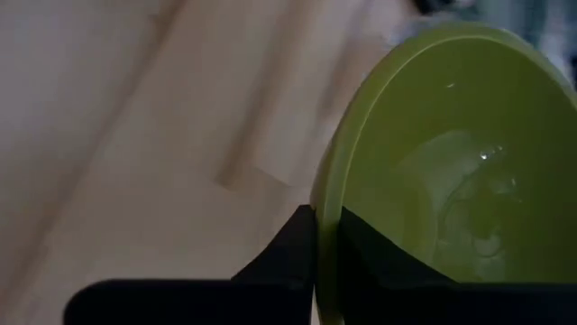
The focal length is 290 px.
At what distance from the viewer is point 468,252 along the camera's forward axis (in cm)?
14.7

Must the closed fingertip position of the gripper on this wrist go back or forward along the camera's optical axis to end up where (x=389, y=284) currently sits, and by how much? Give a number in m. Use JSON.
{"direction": "back", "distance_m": 0.058}

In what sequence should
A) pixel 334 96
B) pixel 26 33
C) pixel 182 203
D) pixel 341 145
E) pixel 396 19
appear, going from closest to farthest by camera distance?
pixel 341 145
pixel 26 33
pixel 182 203
pixel 334 96
pixel 396 19

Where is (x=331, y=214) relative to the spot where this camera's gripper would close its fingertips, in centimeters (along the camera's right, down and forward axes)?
(0.2, -0.3, -2.0)

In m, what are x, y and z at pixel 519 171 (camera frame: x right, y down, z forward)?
(0.124, 0.004, 0.156)

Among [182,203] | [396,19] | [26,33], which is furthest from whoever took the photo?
[396,19]

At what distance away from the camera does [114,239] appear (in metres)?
0.164

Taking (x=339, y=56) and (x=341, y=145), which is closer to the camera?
(x=341, y=145)

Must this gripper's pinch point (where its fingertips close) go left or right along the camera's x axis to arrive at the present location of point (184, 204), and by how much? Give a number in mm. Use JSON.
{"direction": "left", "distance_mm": 80}

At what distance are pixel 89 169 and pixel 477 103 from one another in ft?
0.667

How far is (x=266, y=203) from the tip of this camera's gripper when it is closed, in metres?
0.131

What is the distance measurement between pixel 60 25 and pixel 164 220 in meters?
0.118

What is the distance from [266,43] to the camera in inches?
9.28

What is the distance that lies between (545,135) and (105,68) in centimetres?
23.9

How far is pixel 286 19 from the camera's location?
249 mm

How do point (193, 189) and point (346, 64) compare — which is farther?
point (346, 64)

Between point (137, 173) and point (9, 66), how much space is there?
0.246 ft

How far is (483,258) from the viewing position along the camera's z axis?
0.148m

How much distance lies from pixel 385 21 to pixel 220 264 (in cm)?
33.0

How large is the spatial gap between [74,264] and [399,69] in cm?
18.2

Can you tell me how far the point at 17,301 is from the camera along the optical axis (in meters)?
0.137

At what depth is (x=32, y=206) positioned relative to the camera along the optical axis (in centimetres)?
14.1

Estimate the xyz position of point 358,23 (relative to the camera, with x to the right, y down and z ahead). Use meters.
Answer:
(0.074, -0.152, 0.318)

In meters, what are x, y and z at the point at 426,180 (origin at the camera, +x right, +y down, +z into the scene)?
(0.067, 0.008, 0.144)

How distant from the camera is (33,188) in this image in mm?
141

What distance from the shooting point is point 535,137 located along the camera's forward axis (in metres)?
0.152

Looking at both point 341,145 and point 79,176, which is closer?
point 341,145
